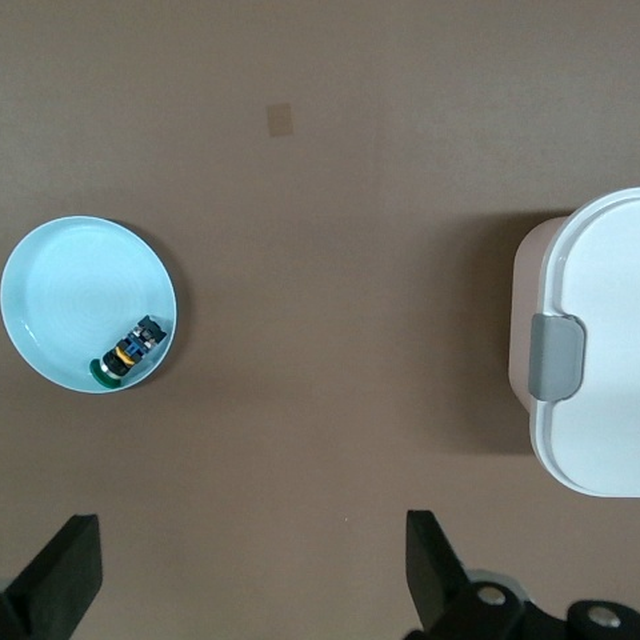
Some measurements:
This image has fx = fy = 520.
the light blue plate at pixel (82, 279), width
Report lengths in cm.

18.3 centimetres.

